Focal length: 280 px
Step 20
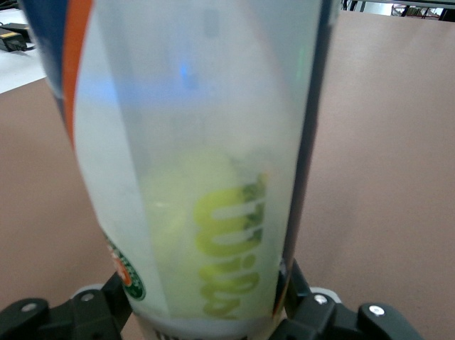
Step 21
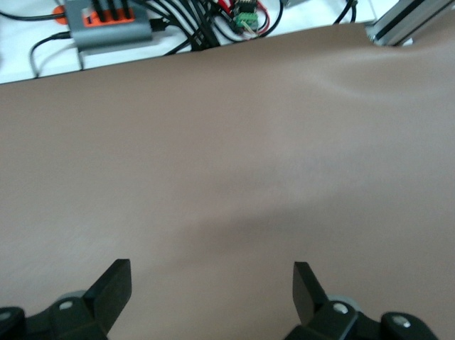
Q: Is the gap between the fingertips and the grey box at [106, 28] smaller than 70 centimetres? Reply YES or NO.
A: YES
